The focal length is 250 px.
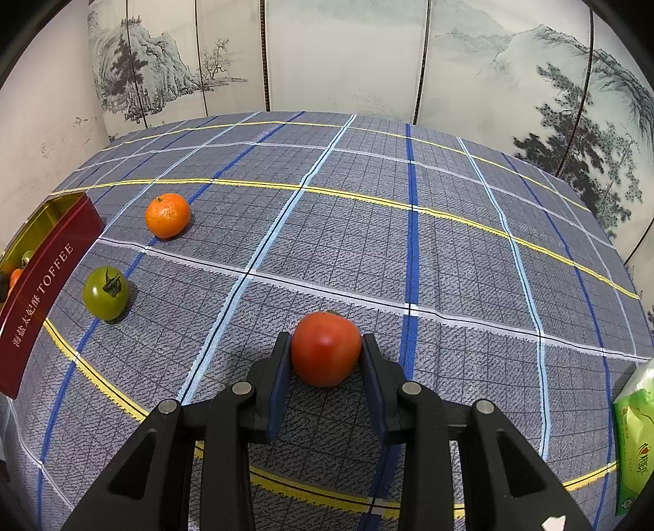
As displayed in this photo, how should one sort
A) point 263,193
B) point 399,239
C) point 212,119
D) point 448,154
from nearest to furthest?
point 399,239 < point 263,193 < point 448,154 < point 212,119

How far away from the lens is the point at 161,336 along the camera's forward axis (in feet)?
0.413

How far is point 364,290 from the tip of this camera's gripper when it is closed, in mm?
42

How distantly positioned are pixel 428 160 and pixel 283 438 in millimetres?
332

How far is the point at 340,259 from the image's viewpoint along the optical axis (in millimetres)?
166

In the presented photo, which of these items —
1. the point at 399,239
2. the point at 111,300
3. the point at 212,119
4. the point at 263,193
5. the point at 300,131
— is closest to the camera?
the point at 111,300

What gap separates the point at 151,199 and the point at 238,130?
0.718ft

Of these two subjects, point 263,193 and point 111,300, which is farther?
point 263,193

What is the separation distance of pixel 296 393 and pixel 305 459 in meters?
0.033

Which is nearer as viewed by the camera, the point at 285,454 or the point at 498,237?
the point at 285,454

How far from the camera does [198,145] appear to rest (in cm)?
32.4

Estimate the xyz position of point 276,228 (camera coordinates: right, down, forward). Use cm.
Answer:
(-3.7, -3.7, 18.6)

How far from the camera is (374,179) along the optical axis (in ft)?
0.785

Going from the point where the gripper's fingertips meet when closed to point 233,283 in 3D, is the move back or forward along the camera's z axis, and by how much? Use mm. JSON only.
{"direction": "forward", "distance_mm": 23}

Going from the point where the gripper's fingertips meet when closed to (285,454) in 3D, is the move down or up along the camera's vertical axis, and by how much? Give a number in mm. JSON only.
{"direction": "down", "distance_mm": 43}

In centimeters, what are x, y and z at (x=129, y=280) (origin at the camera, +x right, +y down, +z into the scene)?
(-15.2, 0.2, 15.2)

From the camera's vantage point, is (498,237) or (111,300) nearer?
(111,300)

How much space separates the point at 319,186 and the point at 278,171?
0.187 ft

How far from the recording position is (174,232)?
17.3 centimetres

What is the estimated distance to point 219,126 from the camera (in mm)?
389

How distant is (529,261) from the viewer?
0.562 ft

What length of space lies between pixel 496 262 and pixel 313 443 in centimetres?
18.4

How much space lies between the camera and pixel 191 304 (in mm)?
142

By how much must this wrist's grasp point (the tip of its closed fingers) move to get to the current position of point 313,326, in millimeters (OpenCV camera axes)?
(-6, -16, -26)

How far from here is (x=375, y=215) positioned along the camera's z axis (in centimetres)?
19.9

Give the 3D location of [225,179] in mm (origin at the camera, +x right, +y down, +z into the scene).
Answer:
(-106, -105, 240)

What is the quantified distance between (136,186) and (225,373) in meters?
0.299
